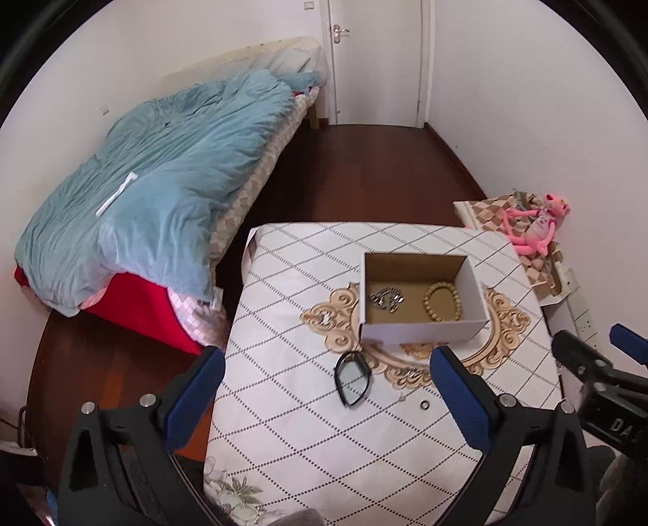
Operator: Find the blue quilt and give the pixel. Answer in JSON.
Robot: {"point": [150, 190]}
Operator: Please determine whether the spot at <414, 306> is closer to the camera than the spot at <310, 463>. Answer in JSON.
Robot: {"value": false}
